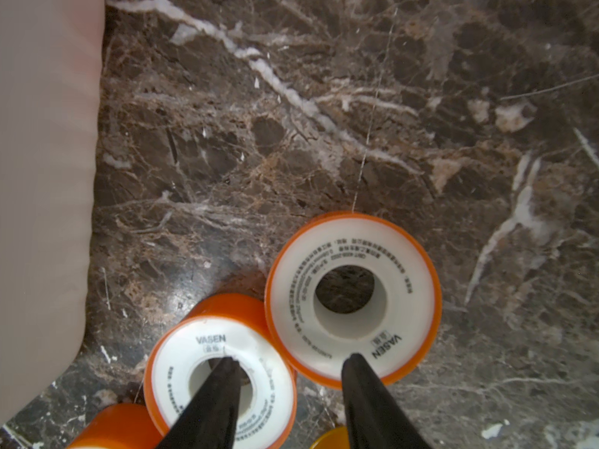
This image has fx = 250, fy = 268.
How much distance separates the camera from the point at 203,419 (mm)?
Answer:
64
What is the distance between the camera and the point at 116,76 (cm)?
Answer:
12.3
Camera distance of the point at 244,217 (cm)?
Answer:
13.0
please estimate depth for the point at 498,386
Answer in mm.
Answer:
134
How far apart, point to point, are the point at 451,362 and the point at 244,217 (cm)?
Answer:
12.8
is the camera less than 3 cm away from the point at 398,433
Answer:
no
